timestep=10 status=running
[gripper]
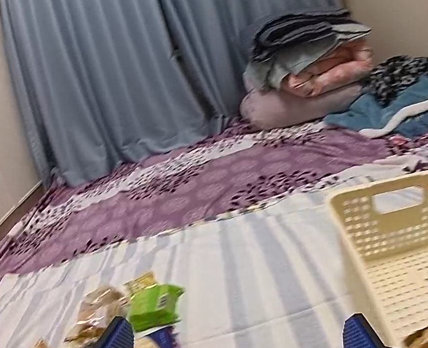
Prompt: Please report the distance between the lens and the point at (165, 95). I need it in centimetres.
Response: 155.8

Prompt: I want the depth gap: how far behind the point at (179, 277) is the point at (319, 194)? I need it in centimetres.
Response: 27.8

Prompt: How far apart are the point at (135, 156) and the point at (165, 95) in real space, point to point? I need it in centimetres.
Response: 35.0

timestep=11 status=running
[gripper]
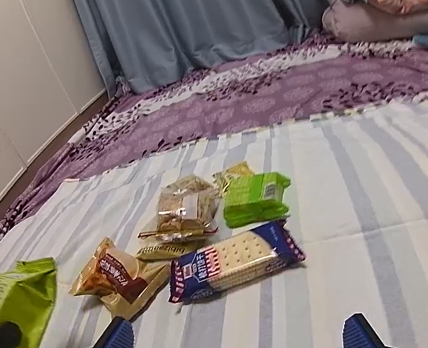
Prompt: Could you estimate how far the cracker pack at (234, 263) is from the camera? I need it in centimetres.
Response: 26.0

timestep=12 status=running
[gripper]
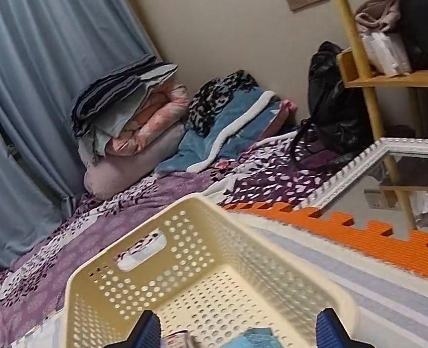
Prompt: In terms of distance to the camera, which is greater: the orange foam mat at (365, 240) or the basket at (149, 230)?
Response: basket

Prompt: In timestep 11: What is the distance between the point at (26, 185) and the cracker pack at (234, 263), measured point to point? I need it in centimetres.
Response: 99.3

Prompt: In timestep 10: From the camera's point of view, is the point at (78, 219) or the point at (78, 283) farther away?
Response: point at (78, 219)

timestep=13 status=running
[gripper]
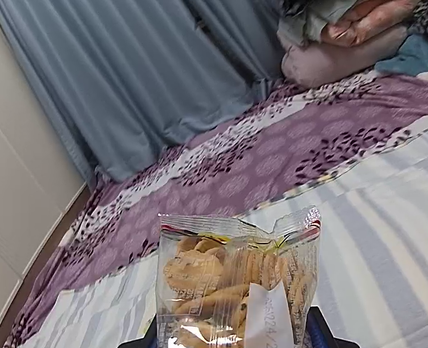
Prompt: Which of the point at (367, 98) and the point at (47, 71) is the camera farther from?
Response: point at (47, 71)

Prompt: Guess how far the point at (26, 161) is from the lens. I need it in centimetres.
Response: 122.2

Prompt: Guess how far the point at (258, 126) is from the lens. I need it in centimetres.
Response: 119.8

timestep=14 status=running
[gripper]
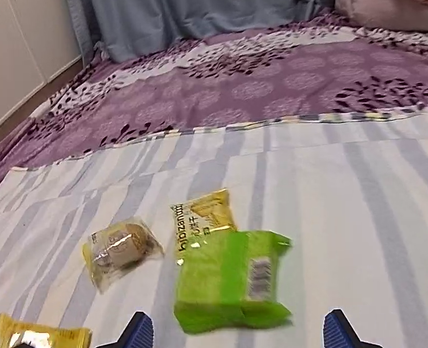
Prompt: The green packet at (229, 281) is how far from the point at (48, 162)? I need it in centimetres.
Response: 65.7

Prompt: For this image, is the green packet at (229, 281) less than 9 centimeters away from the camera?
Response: No

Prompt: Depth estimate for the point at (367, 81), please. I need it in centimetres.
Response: 61.1

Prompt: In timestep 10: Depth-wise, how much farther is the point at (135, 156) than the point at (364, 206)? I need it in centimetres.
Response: 129.2

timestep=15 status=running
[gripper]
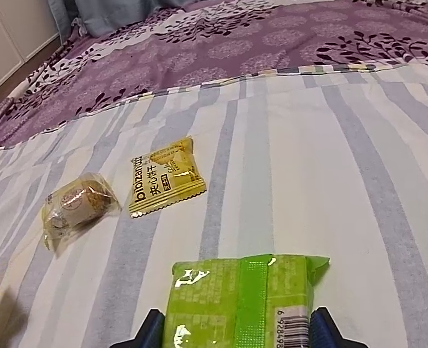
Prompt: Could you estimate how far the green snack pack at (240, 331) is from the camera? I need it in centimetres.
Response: 10.3

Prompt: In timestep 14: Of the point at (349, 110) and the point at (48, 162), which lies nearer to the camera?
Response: point at (349, 110)

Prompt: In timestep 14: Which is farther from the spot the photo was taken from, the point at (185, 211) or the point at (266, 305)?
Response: point at (185, 211)

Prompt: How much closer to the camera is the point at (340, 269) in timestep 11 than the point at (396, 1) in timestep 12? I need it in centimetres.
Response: 24.9

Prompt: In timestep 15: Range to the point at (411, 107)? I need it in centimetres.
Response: 23.6

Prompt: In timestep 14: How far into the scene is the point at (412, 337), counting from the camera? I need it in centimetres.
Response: 12.7

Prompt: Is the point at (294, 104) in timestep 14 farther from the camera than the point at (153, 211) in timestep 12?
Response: No

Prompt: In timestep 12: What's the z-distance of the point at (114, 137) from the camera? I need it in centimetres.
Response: 134.1

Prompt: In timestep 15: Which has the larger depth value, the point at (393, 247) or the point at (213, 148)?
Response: point at (213, 148)

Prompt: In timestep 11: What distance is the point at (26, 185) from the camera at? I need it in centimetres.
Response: 97.0

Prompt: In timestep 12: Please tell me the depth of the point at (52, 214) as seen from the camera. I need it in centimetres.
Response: 145.9

